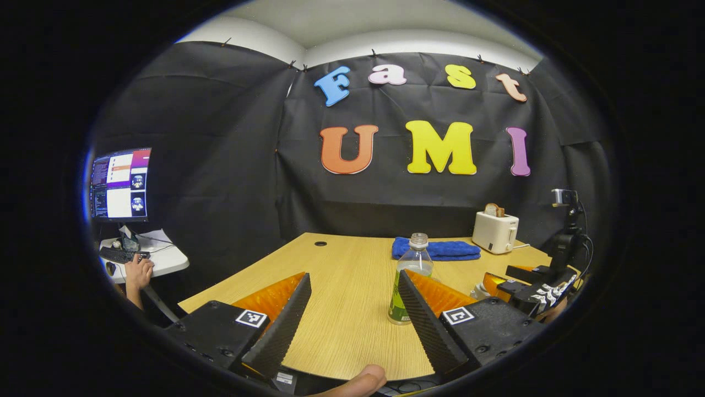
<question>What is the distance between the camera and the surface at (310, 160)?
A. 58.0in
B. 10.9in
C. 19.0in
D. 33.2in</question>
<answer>D</answer>
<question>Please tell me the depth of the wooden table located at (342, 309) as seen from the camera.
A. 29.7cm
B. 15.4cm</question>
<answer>A</answer>
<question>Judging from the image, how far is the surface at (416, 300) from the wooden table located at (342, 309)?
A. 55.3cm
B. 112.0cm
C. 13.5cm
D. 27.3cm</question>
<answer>D</answer>
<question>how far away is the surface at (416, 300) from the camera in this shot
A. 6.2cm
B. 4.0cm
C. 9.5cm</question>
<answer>C</answer>
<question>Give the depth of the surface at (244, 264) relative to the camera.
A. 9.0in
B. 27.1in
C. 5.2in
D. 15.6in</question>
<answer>B</answer>
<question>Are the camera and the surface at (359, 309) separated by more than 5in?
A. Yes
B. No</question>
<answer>A</answer>
